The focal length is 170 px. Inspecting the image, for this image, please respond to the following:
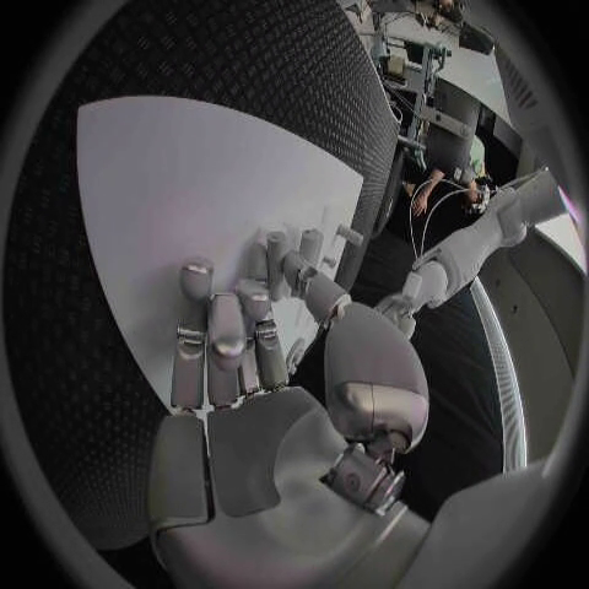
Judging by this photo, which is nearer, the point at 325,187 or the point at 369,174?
the point at 325,187

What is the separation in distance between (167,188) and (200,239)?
0.111 feet

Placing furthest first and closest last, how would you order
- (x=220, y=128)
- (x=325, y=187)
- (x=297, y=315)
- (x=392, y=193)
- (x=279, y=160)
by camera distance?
(x=392, y=193)
(x=297, y=315)
(x=325, y=187)
(x=279, y=160)
(x=220, y=128)

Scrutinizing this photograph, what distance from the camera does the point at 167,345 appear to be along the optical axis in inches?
3.85

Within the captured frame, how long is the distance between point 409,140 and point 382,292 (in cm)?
94.7

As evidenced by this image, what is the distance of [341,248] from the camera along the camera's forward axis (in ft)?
1.130

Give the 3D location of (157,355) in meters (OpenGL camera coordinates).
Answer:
(-0.096, -0.036, -0.093)

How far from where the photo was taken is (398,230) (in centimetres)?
197.2

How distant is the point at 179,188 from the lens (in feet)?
0.226

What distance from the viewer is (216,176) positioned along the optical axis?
3.27 inches

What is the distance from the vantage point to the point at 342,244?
0.343 m

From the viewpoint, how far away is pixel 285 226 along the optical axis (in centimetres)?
15.6

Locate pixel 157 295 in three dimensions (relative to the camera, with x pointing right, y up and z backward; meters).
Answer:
(-0.080, -0.001, -0.080)

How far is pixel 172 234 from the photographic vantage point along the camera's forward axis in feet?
0.249

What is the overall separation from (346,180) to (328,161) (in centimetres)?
7.7

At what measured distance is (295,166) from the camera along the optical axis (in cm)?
13.1

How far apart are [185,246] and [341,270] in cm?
41.5

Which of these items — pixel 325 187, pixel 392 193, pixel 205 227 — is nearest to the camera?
pixel 205 227

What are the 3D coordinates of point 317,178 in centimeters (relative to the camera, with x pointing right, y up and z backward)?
(2.9, 10.1, -16.5)

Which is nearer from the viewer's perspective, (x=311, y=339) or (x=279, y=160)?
(x=279, y=160)

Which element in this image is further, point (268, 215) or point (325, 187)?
point (325, 187)

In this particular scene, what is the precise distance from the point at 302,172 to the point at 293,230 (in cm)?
4.9

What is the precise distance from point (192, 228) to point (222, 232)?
23 mm
